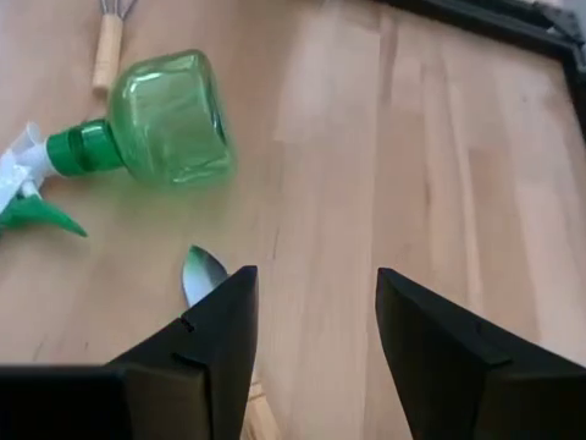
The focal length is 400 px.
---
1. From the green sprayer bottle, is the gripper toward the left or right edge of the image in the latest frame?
right
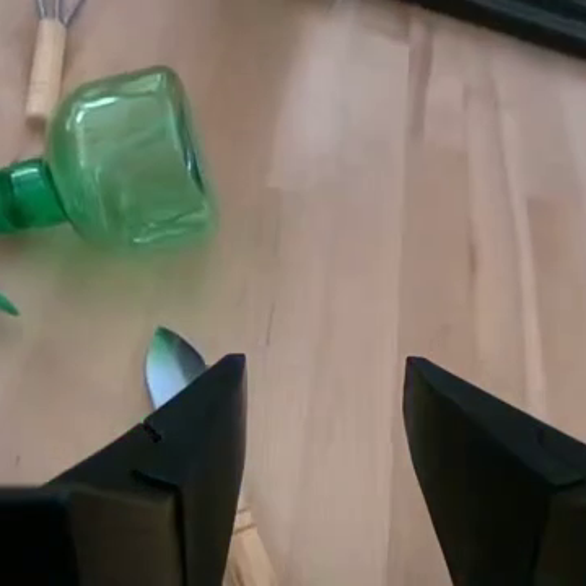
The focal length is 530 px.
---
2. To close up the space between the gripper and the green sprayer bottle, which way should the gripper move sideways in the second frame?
left
